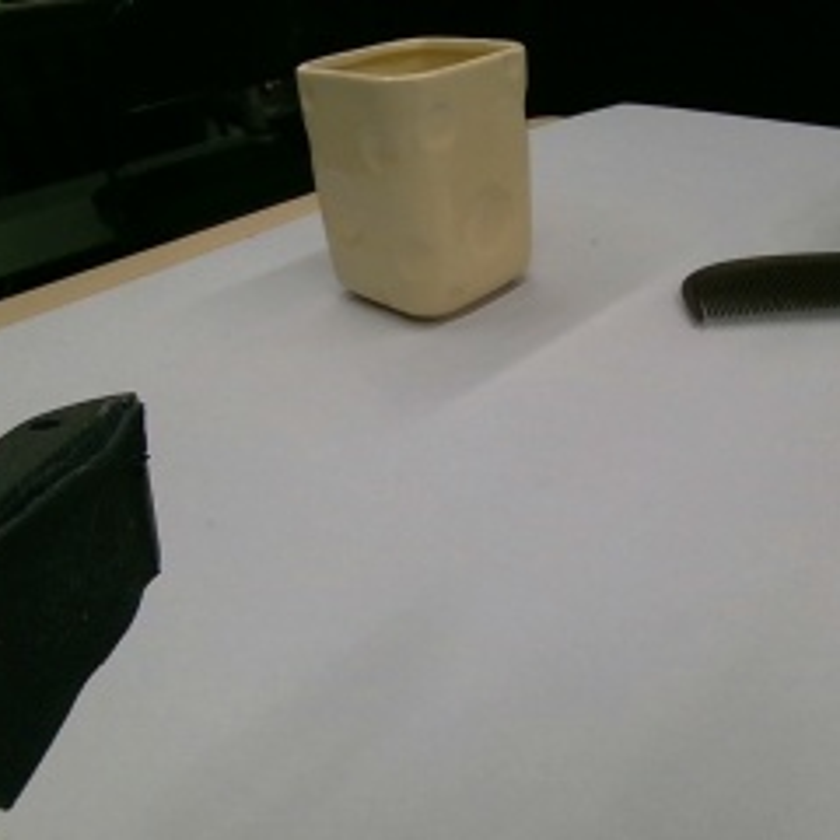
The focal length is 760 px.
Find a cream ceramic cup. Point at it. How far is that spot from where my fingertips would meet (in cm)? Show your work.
Where the fingertips would meet: pixel (537, 434), depth ≈ 11.2 cm
Cream ceramic cup: pixel (414, 103), depth ≈ 30.1 cm
Ahead = object depth - fingertip depth = 30.1 - 11.2 = 18.9 cm
Right of the fingertips ≈ -3.2 cm
Down from the fingertips ≈ -12.8 cm
Straight-line distance = √(ahead² + right² + down²) = √(18.9² + (-3.2)² + (-12.8)²) = 23.0 cm
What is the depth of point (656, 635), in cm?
20.5
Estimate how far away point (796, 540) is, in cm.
22.9
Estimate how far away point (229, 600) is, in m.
0.226
